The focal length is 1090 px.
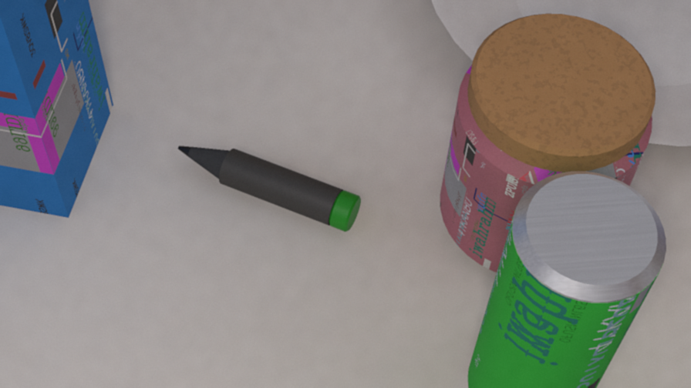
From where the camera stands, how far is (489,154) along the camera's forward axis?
1.474ft

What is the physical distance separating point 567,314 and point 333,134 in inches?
8.53

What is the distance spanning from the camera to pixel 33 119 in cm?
45.9

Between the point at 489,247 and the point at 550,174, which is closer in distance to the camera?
the point at 550,174

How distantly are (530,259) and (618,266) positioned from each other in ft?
0.096

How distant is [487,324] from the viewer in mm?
427

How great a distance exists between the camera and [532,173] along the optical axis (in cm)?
44.3

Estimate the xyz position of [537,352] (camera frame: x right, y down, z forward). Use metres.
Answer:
(0.070, 0.059, 0.399)

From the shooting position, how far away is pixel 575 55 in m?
0.456

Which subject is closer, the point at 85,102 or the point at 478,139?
the point at 478,139

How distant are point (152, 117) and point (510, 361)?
0.790ft

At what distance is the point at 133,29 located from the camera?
593 millimetres

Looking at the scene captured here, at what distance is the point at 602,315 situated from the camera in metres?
0.368

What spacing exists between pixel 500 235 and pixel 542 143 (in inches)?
2.58

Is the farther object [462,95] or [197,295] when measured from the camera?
[197,295]

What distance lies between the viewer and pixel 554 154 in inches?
16.93

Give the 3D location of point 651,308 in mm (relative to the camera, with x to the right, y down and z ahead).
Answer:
(143, 53, 506)
